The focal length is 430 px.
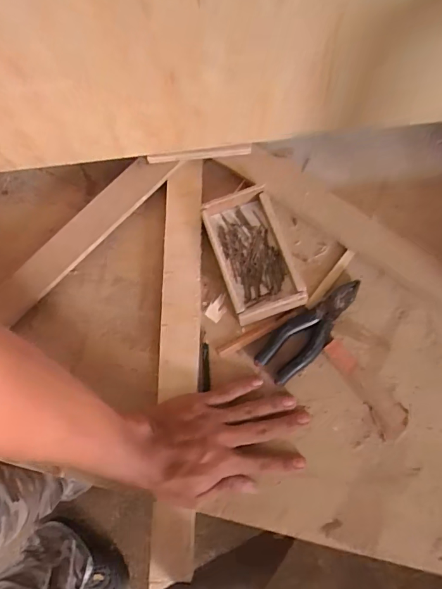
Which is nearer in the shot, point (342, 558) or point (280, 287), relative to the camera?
point (280, 287)

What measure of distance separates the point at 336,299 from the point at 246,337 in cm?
10.9

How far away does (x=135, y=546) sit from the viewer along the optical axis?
3.589 ft

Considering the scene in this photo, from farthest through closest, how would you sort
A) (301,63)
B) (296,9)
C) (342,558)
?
(342,558), (301,63), (296,9)

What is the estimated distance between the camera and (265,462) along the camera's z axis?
0.44 meters

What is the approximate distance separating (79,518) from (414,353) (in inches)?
39.85

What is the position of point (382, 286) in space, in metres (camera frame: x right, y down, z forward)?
(0.183, -0.009, 0.486)

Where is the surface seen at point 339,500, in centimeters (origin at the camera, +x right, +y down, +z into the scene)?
(12.1, 21.0, 43.6)

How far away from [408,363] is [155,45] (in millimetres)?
397

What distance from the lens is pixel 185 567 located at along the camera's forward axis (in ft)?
1.37

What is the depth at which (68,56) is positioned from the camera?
36.6cm

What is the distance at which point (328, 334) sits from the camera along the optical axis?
47.1cm

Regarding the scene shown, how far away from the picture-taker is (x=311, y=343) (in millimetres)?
471

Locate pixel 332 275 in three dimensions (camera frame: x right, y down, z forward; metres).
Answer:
(0.130, -0.022, 0.498)

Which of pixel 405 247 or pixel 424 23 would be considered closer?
pixel 424 23

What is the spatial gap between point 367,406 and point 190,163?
34.6 centimetres

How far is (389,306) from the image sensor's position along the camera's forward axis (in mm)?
479

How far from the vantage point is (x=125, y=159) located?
1.695 feet

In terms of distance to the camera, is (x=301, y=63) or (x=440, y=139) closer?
(x=301, y=63)

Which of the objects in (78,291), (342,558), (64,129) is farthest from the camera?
(342,558)

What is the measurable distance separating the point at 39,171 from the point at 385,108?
42.2cm

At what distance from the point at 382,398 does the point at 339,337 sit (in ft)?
0.25

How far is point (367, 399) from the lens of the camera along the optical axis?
0.46m
